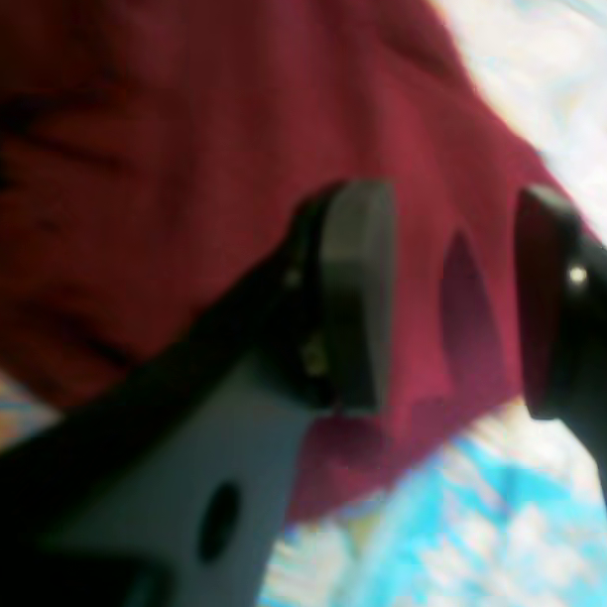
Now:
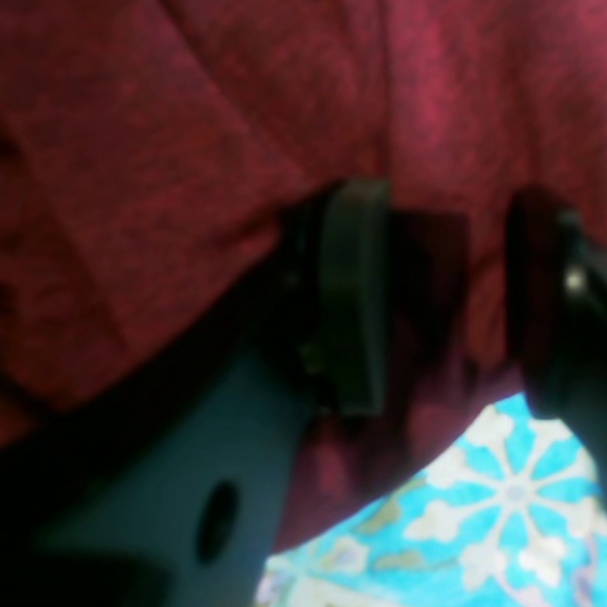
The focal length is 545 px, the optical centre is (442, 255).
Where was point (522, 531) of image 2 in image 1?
out of view
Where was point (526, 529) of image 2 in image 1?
out of view
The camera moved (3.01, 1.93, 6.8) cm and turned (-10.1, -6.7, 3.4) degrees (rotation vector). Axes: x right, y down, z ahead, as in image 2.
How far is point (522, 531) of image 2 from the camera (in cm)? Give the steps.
Match in image 1: out of view, so can't triangulate
Depth ≈ 15.8 cm
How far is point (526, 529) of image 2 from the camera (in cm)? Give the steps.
Match in image 1: out of view, so can't triangulate
Depth ≈ 15.8 cm
